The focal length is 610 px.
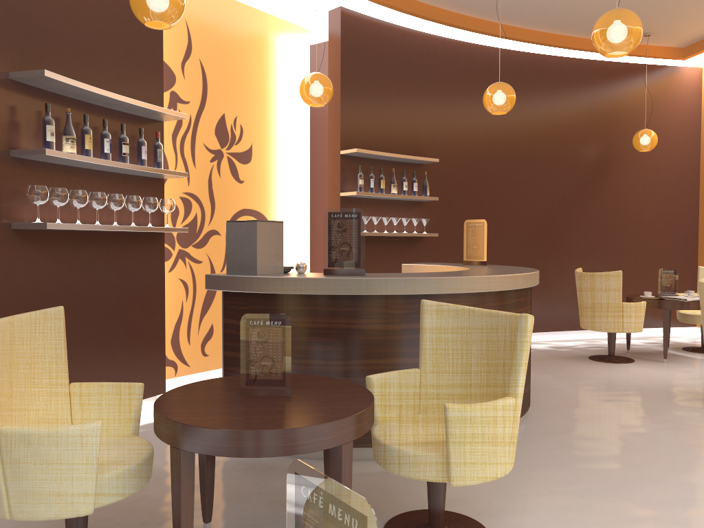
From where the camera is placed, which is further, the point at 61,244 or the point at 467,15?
the point at 467,15

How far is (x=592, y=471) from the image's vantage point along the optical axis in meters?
3.48

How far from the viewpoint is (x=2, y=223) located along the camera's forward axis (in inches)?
137

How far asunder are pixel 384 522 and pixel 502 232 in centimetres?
564

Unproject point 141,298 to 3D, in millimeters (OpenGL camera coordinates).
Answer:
(-1593, -257, -4609)

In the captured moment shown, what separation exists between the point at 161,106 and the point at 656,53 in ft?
22.6

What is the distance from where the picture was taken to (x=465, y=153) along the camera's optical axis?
763cm

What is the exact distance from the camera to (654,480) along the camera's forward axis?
3361 millimetres

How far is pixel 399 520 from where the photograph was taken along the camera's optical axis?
9.31ft

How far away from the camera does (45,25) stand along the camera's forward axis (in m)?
3.77

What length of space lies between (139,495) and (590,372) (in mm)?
4634

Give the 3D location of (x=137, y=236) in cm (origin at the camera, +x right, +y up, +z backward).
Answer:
(-161, 21, -456)

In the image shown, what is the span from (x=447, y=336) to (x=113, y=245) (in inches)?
102

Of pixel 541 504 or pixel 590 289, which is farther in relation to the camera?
pixel 590 289

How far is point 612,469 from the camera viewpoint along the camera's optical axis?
351 centimetres

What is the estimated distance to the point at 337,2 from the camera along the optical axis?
21.5 ft

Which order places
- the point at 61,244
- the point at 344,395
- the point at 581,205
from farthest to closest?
the point at 581,205
the point at 61,244
the point at 344,395

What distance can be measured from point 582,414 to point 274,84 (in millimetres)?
4608

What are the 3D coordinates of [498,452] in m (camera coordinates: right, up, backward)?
(0.59, -0.75, -2.44)

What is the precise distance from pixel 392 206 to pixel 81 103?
12.4ft

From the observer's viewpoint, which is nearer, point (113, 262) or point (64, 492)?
point (64, 492)

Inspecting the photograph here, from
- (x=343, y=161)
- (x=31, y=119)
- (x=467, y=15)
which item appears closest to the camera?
(x=31, y=119)

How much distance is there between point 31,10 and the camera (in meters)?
3.67
